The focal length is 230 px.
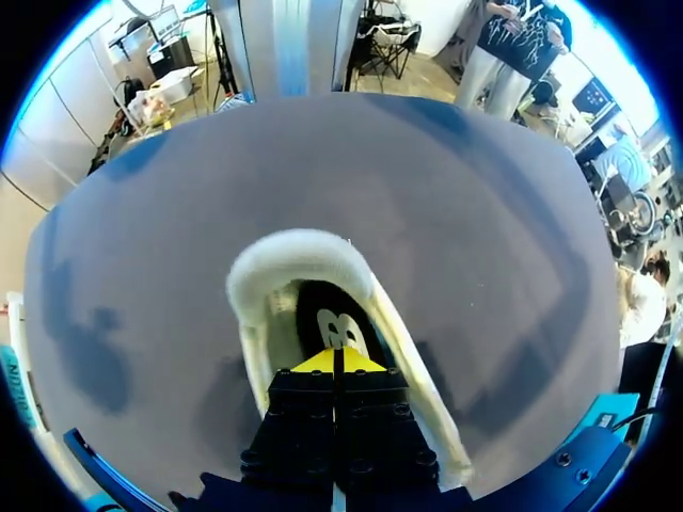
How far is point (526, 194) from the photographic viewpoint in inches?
9.35

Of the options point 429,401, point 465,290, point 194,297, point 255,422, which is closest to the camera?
point 429,401

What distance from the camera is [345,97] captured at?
0.244 metres

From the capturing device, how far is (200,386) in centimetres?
14.6

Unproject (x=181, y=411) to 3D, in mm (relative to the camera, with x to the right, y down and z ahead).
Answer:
(-147, 140, 135)

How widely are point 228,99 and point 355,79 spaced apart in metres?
1.194

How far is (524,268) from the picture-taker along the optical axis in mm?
204

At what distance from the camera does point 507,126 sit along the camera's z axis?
28.5 centimetres

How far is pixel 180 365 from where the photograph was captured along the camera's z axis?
0.148 metres

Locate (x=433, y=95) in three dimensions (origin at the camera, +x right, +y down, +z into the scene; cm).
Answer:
(82.0, -144.9, 145.2)

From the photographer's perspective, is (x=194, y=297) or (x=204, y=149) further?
(x=204, y=149)

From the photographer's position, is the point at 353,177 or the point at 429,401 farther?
the point at 353,177

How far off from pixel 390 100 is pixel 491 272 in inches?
10.13

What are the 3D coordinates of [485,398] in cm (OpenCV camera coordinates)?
(14.7, 14.0, 16.2)

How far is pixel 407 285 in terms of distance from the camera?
185mm

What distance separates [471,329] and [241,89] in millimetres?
816

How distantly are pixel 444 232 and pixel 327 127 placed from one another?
17.1 cm

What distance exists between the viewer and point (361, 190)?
0.672 feet

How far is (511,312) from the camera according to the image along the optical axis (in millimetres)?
188

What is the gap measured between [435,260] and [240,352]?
0.187 metres

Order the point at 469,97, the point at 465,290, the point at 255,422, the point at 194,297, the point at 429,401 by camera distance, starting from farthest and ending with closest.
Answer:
the point at 469,97 > the point at 465,290 > the point at 194,297 > the point at 255,422 > the point at 429,401

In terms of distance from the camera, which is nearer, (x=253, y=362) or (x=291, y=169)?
(x=253, y=362)

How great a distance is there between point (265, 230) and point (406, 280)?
0.128 meters
